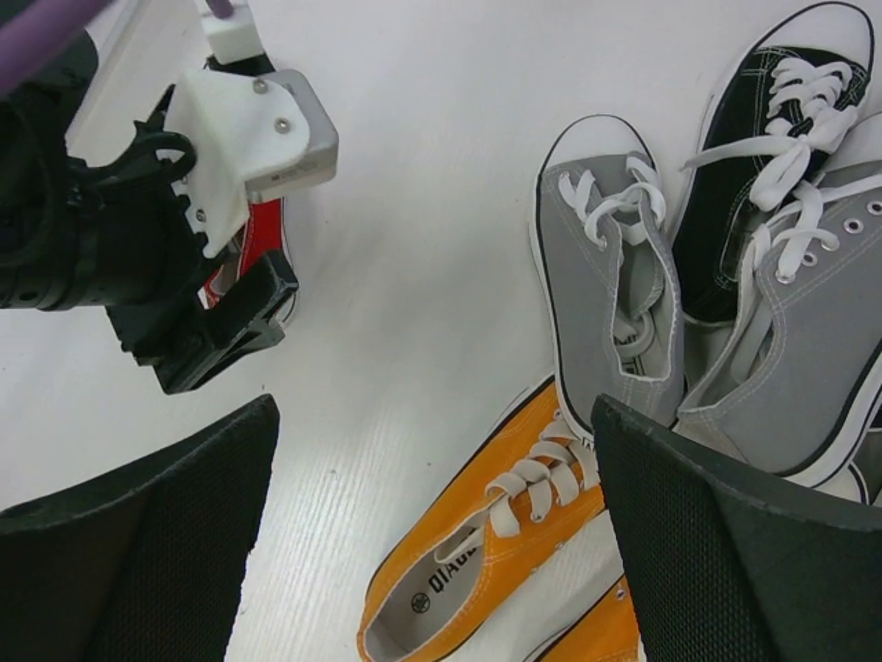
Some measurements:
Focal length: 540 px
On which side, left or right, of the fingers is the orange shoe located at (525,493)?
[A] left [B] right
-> B
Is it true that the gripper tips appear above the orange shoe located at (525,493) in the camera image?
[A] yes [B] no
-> A
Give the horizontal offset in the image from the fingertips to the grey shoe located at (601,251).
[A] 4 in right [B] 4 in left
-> A
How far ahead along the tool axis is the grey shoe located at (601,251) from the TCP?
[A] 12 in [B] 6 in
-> B
